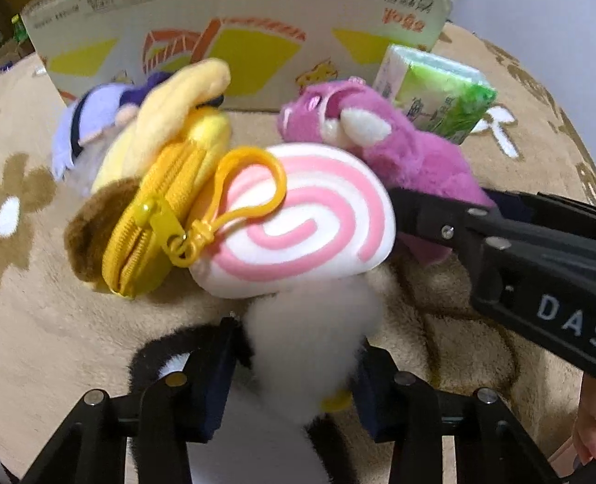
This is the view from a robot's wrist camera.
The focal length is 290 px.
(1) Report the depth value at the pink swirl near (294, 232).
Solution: That's 99 millimetres.
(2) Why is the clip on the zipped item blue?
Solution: The clip isn't blue; it is yellow-orange.
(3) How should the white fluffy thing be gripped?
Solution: Close the jaws gently around its middle, since it is soft and squashes easily.
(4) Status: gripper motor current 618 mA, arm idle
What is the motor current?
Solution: The gripper motor current is 618 mA.
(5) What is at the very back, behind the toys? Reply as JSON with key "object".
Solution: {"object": "printed cardboard box"}
